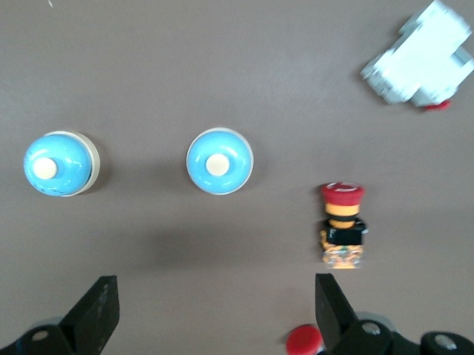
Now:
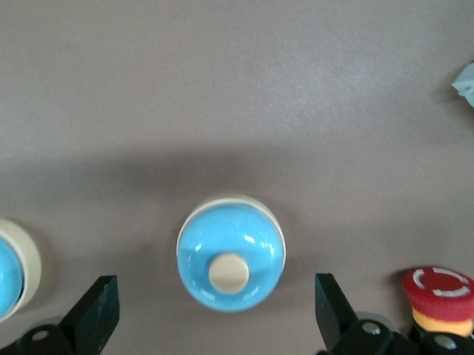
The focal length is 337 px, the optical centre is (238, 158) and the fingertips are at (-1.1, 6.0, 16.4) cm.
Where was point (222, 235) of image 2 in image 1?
[216, 145]
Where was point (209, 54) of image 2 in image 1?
[216, 40]
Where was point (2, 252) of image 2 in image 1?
[82, 151]
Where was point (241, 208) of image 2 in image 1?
[228, 134]
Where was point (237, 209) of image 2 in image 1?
[226, 134]
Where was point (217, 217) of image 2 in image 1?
[213, 136]
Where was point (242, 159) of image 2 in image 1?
[231, 106]
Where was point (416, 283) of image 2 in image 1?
[328, 187]
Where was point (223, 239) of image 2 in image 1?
[216, 147]
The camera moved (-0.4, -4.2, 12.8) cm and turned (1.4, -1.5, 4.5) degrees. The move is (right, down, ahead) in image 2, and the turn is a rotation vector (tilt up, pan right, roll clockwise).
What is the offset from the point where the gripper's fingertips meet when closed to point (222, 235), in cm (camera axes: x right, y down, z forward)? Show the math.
Match in image 1: (216, 145)
Lens distortion: small
Corrected for the turn = (216, 145) rotated by (-1.4, 1.5, -4.5) degrees = (224, 155)
Shift in y = 155 − 235 = -80 px
Pixels from centre = 155 − 158 = -3 px
Depth = (focal length × move down − pixels from centre × move ahead) / shift = (337 × (-4.2) − (-3) × 12.8) / (-80) = (-1415.4 − (-38.4)) / (-80) = -1377 / (-80) = 17.2 cm
Right of the camera = (x − centre x) × depth / focal length = (222 − 238) × 17.2 / 337 = -0.8 cm
Down from the camera = (y − centre y) × depth / focal length = (235 − 158) × 17.2 / 337 = 3.9 cm
From the fingertips = (right, down, depth) − fingertips = (-0.8, 3.9, 17.2) − (-1.1, 6.0, 16.4) = (0.3, -2.1, 0.8) cm
If I closed now, would that point be between the fingertips? no
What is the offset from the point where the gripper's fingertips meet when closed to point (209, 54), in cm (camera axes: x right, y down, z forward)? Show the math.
Match in image 1: (216, 40)
Lens distortion: small
Corrected for the turn = (216, 40) rotated by (-1.4, 1.5, -4.5) degrees = (216, 51)
Shift in x = 216 − 209 = 7 px, too small to triangulate
Estimated depth ≈ 19.4 cm
Right of the camera = (x − centre x) × depth / focal length = (209 − 238) × 19.4 / 337 = -1.7 cm
Down from the camera = (y − centre y) × depth / focal length = (54 − 158) × 19.4 / 337 = -6.0 cm
From the fingertips = (right, down, depth) − fingertips = (-1.7, -6.0, 19.4) − (-1.1, 6.0, 16.4) = (-0.6, -12.0, 3.0) cm
If I closed now, would that point be between the fingertips? no
